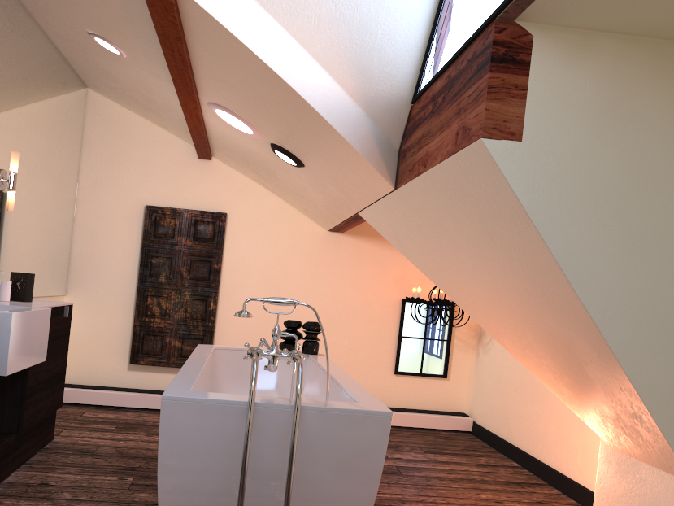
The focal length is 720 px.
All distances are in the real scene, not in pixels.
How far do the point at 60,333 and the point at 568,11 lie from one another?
3.22 meters

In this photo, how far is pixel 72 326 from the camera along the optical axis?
18.6ft

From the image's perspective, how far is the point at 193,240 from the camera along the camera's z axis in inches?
227

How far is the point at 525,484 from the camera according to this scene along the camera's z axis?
4323 mm

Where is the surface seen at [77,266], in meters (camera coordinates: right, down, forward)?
(-2.08, 0.11, 5.69)

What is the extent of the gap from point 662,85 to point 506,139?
52 centimetres

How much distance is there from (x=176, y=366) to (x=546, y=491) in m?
2.98

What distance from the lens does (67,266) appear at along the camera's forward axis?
18.4ft

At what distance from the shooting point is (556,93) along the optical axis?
7.41ft

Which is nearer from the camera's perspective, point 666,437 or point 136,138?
point 666,437

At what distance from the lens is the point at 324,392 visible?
357 cm

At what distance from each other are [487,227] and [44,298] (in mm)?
3645

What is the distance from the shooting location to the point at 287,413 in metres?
2.45

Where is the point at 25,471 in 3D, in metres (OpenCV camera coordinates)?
(-1.60, 1.12, 3.57)

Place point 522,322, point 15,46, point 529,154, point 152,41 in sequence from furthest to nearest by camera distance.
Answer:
point 15,46
point 152,41
point 522,322
point 529,154

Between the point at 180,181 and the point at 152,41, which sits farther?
the point at 180,181

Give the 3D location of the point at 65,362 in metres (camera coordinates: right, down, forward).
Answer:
(-1.66, 0.67, 4.30)

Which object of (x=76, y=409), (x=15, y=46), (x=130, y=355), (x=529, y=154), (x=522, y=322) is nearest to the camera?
(x=529, y=154)

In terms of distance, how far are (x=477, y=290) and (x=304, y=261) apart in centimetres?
294

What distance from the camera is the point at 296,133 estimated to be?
11.8ft

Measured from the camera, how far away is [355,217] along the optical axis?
4739 millimetres

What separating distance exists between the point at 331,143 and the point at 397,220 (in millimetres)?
575
